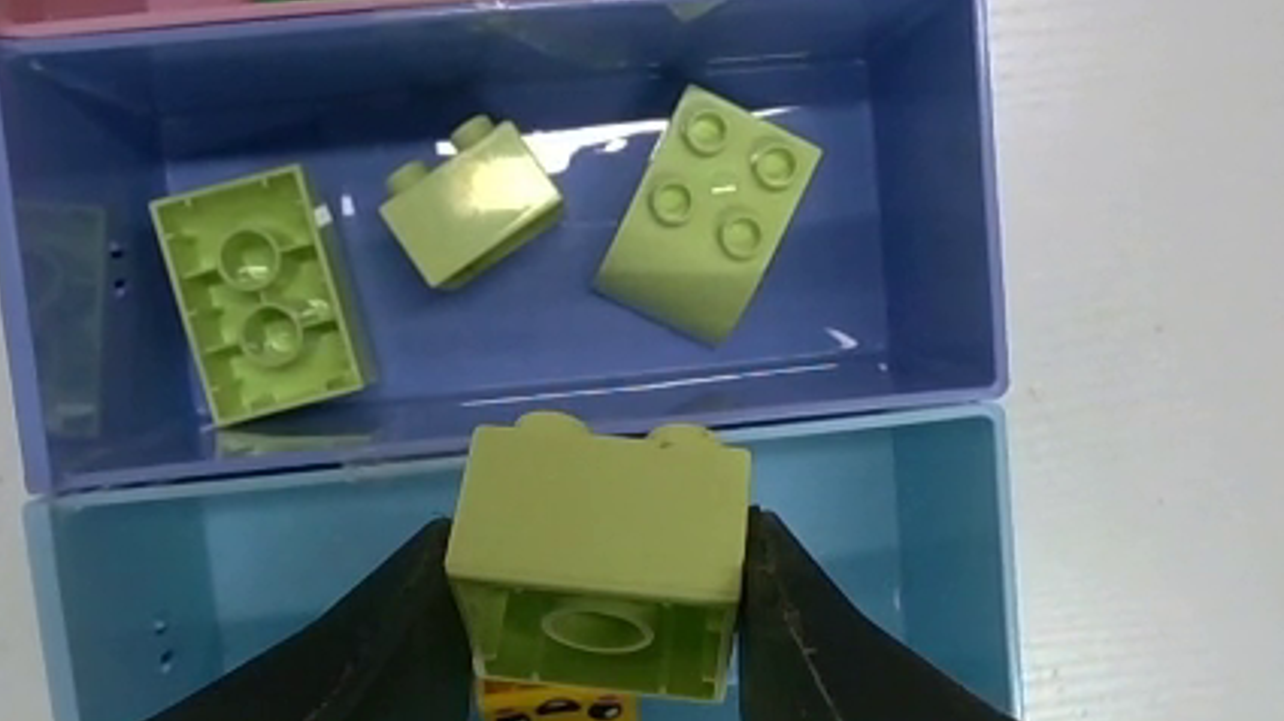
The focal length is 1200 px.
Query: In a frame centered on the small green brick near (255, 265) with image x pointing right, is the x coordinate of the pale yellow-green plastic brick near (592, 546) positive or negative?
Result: positive
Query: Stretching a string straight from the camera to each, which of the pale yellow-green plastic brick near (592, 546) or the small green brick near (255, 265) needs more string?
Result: the small green brick
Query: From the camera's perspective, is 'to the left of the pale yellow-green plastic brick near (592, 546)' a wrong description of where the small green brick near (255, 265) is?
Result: no
